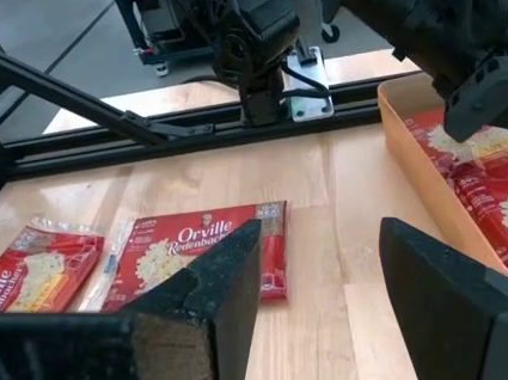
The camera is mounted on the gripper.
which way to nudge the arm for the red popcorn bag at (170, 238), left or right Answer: Left
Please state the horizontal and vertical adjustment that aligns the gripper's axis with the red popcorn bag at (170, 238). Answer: 118 mm left and 136 mm down
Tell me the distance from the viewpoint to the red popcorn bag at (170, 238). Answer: Roughly 365 mm
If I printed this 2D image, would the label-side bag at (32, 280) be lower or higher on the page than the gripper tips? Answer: Lower
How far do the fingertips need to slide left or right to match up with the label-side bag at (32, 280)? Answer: 243 mm left
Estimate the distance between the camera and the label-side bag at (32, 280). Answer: Roughly 354 mm
